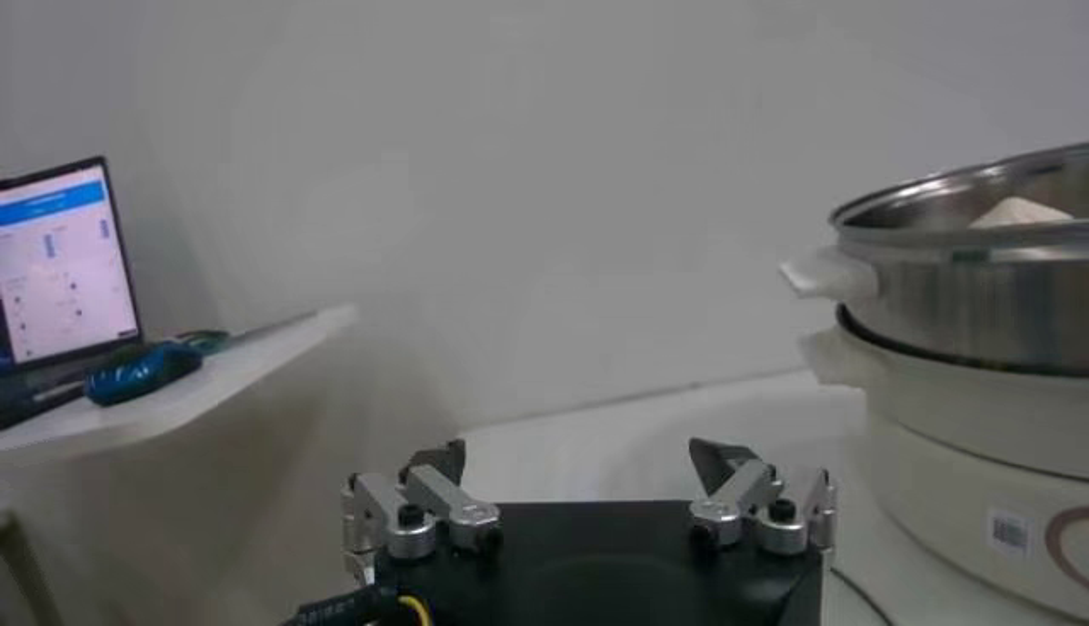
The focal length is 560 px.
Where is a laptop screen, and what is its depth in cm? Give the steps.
Pixel: (68, 257)
Opposite edges: (35, 173), (75, 356)
Apparent size = sqrt((75 - 35)**2 + (356 - 173)**2) = 187 px
True size ~ 23.7 cm
Distance from the camera = focal length * true size / apparent size = 560 * 23.7 / 187 = 71.0 cm
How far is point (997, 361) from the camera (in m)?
0.274
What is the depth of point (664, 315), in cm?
70.5
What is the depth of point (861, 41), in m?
0.601
